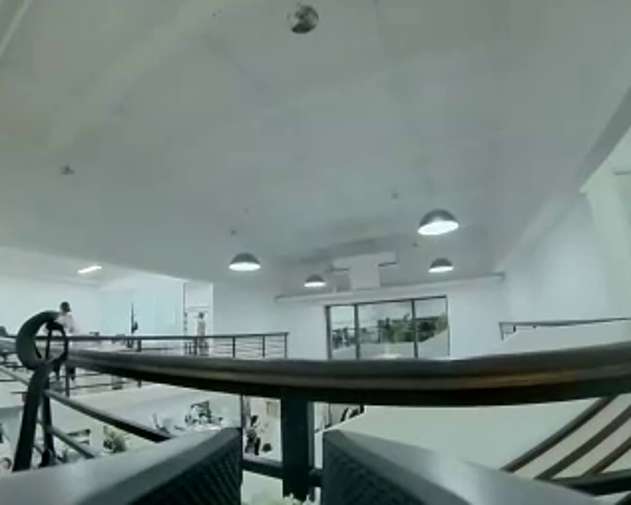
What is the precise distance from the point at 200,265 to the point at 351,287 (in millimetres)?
3138

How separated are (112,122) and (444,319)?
21.187 feet

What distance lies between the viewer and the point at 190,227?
490.1 cm

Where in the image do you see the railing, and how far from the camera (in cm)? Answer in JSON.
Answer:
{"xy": [452, 372], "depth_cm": 42.8}

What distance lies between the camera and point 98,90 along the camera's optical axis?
2465 mm

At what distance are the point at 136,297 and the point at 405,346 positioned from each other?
551.5cm

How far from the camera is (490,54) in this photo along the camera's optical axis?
251.4 centimetres

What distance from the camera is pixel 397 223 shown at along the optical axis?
5.441 metres

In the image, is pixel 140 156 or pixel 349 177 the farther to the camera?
pixel 349 177

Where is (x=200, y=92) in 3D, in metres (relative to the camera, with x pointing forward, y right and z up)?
(2.800, -1.148, 1.671)

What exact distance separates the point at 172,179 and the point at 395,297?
4870mm

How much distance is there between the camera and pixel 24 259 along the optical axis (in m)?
3.614

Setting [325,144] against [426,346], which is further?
[426,346]

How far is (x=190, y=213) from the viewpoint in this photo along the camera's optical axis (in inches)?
186.80

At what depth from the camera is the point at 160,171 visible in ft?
12.338

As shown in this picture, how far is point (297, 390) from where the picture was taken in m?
0.520

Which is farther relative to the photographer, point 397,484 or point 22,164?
point 22,164

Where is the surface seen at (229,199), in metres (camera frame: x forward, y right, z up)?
(4.563, -1.324, 0.840)
